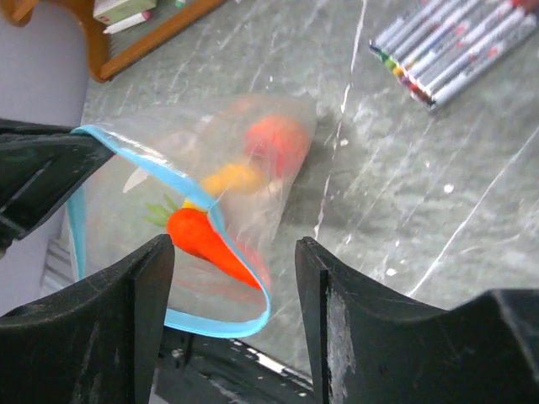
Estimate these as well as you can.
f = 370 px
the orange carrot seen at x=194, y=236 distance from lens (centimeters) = 31.8
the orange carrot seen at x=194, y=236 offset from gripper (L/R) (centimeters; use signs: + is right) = -4.0
